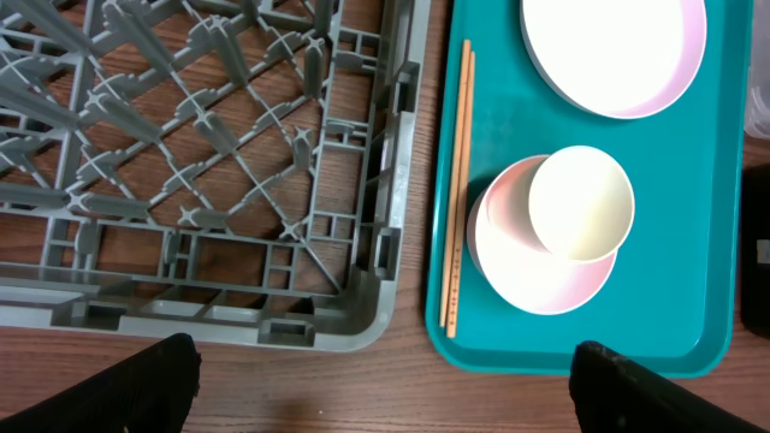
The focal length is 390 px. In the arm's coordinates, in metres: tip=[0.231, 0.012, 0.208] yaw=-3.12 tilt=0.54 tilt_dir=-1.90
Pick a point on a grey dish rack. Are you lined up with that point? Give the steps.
Grey dish rack: at (60, 295)
Going straight down, the gripper lands at: (330, 273)
Gap right in the picture ≈ -0.145 m
Gap up in the picture ≈ -0.005 m
Picture right, in the arm's axes = (cos(yaw), sin(yaw)) = (cos(-3.12), sin(-3.12)) = (-1.000, -0.022)
Picture up, in the arm's axes = (-sin(yaw), cos(yaw)) = (0.022, -1.000)
Move = gap right × picture right + gap up × picture up = -0.145 × (-1.000, -0.022) + (-0.005) × (0.022, -1.000) = (0.145, 0.008) m
Target = tip + move = (0.231, 0.012) + (0.145, 0.008) = (0.376, 0.020) m
Distance to move = √(0.145² + 0.008²) = 0.145 m
Lined up (within 0.02 m)? 0.145 ≥ 0.02, so no
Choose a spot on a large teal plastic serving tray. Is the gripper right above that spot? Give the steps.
Large teal plastic serving tray: at (658, 313)
Going straight down, the gripper lands at: (330, 273)
Gap right in the picture ≈ 0.310 m
Gap up in the picture ≈ -0.044 m
Picture right, in the arm's axes = (cos(yaw), sin(yaw)) = (cos(-3.12), sin(-3.12)) = (-1.000, -0.022)
Picture up, in the arm's axes = (-sin(yaw), cos(yaw)) = (0.022, -1.000)
Move = gap right × picture right + gap up × picture up = 0.310 × (-1.000, -0.022) + (-0.044) × (0.022, -1.000) = (-0.311, 0.037) m
Target = tip + move = (0.231, 0.012) + (-0.311, 0.037) = (-0.080, 0.049) m
Distance to move = √((-0.311)² + 0.037²) = 0.313 m
Lined up (within 0.02 m)? 0.313 ≥ 0.02, so no
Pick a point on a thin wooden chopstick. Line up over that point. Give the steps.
Thin wooden chopstick: at (466, 43)
Going straight down, the gripper lands at: (330, 273)
Gap right in the picture ≈ 0.109 m
Gap up in the picture ≈ 0.190 m
Picture right, in the arm's axes = (cos(yaw), sin(yaw)) = (cos(-3.12), sin(-3.12)) = (-1.000, -0.022)
Picture up, in the arm's axes = (-sin(yaw), cos(yaw)) = (0.022, -1.000)
Move = gap right × picture right + gap up × picture up = 0.109 × (-1.000, -0.022) + 0.190 × (0.022, -1.000) = (-0.105, -0.192) m
Target = tip + move = (0.231, 0.012) + (-0.105, -0.192) = (0.126, -0.180) m
Distance to move = √((-0.105)² + (-0.192)²) = 0.219 m
Lined up before moving (within 0.02 m)? 0.219 ≥ 0.02, so no
